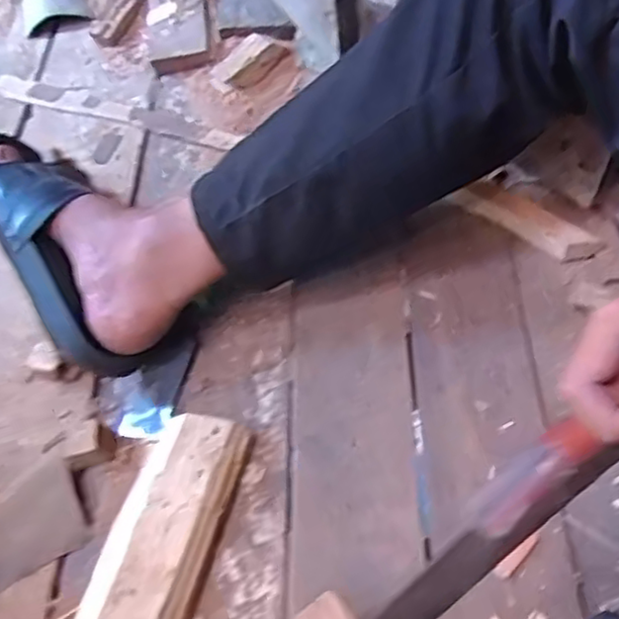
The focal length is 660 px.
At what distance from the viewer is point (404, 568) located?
0.495 metres

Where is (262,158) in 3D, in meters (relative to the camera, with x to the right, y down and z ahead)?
(-0.034, -0.119, 0.532)

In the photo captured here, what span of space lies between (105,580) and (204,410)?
146 mm

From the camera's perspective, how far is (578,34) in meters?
0.416

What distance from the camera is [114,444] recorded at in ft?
1.935

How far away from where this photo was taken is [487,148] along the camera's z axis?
0.498 metres

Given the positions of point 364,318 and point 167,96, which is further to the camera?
point 167,96

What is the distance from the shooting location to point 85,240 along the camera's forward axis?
59.7 centimetres

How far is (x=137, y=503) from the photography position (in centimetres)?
55.8

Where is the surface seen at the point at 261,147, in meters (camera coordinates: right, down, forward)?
(-0.035, -0.129, 0.539)

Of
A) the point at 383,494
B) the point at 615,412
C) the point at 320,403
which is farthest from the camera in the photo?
the point at 320,403

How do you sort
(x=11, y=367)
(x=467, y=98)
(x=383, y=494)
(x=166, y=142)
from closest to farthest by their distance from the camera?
1. (x=467, y=98)
2. (x=383, y=494)
3. (x=11, y=367)
4. (x=166, y=142)

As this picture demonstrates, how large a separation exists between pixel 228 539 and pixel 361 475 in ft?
0.370

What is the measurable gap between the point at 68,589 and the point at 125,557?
2.58 inches

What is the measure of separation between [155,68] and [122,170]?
0.170 metres

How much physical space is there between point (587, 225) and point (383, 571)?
0.374 metres

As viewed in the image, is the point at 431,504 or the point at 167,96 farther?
the point at 167,96

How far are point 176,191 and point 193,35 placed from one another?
0.247 meters

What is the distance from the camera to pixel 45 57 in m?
0.902

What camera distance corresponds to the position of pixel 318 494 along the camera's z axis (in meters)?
0.530

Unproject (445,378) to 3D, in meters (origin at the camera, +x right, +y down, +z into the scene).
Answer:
(0.121, 0.060, 0.565)

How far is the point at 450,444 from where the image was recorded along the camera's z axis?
1.741ft

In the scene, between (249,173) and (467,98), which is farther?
(249,173)
